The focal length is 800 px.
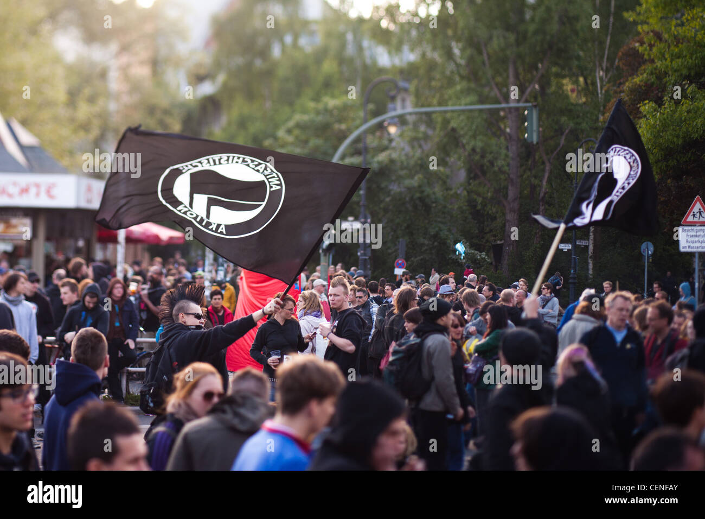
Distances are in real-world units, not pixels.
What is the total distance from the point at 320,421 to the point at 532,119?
1150 centimetres

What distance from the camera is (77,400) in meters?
5.00

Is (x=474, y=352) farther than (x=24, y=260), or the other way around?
(x=24, y=260)

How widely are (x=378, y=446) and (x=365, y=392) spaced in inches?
8.6

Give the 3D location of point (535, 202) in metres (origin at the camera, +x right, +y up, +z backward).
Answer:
(2.45, 0.76, -10.72)

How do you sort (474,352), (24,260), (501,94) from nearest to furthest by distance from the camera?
1. (474,352)
2. (501,94)
3. (24,260)

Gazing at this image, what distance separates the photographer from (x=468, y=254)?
10.3 m

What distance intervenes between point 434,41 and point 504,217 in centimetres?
1412

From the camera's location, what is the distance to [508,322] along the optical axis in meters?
7.98

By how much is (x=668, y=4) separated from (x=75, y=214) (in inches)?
1075

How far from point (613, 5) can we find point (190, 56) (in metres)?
43.5

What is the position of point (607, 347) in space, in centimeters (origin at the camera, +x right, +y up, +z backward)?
(193, -67, -605)

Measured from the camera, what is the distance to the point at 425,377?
6.54 metres

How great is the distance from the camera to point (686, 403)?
11.7 ft

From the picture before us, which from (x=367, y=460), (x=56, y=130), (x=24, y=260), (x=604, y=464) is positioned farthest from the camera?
(x=56, y=130)

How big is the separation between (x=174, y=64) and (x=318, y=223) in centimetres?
4997

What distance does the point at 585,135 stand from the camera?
39.0 ft

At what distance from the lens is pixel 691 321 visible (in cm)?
611

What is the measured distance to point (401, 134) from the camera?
31984mm

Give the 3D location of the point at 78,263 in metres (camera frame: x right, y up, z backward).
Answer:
(-5.39, -0.08, -15.72)

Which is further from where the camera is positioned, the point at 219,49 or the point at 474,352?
the point at 219,49

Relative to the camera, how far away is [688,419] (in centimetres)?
358
